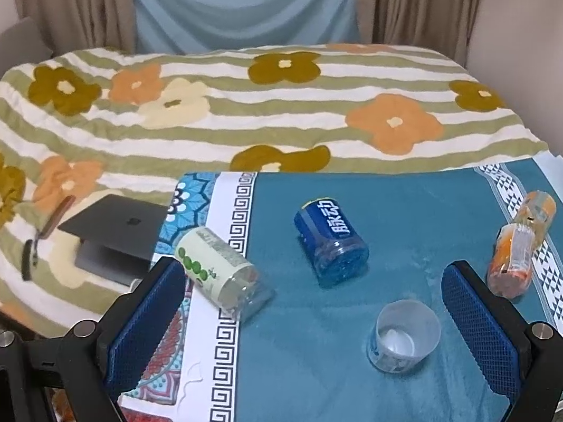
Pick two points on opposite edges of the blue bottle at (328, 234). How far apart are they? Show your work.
Real span ≈ 10.9 cm
Edges: (313, 200), (349, 280)
Apparent span = √((349 - 313)² + (280 - 200)²) = 88 px
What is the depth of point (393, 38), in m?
1.49
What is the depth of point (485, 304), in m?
0.08
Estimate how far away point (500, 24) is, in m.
1.14
